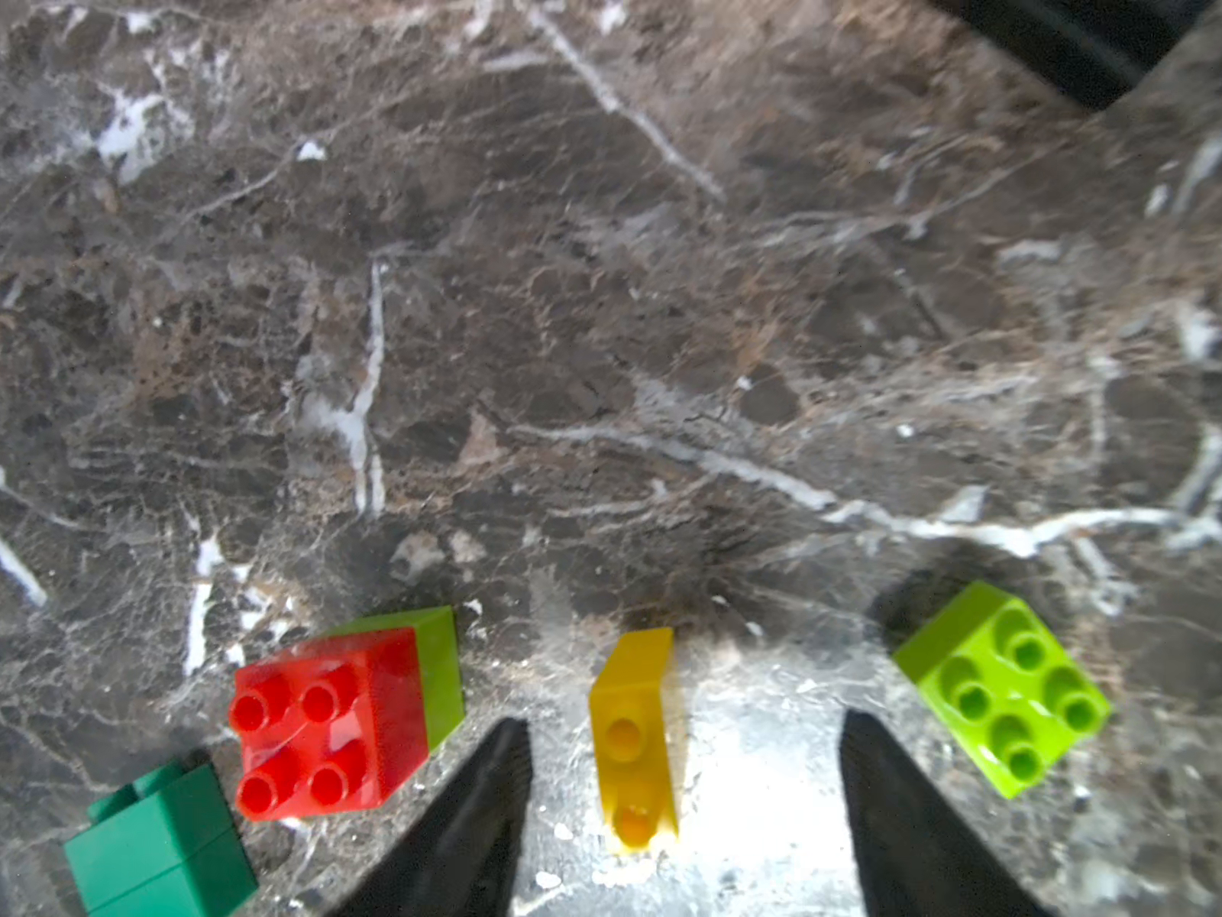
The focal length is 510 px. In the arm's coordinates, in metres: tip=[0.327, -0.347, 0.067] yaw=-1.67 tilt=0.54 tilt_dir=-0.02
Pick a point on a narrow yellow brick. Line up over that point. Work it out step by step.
Narrow yellow brick: pixel (635, 745)
Spot straight below the gripper: (685, 664)
Gap right in the picture ≈ -0.009 m
Gap up in the picture ≈ -0.006 m
Picture right, in the arm's axes = (cos(yaw), sin(yaw)) = (cos(-1.67), sin(-1.67)) = (-0.099, -0.995)
Picture up, in the arm's axes = (-sin(yaw), cos(yaw)) = (0.995, -0.099)
Move = gap right · picture right + gap up · picture up = -0.009 · (-0.099, -0.995) + (-0.006) · (0.995, -0.099) = (-0.005, 0.010) m
New position = tip + move = (0.327, -0.347) + (-0.005, 0.010) = (0.322, -0.337) m
Distance to move = √((-0.005)² + 0.010²) = 0.011 m
Lined up to begin with (within 0.02 m)? 0.011 < 0.02, so yes
